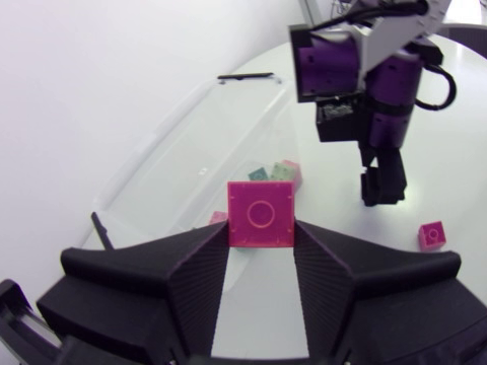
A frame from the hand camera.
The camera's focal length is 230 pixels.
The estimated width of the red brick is 0.03 m.
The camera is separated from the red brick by 0.10 m.
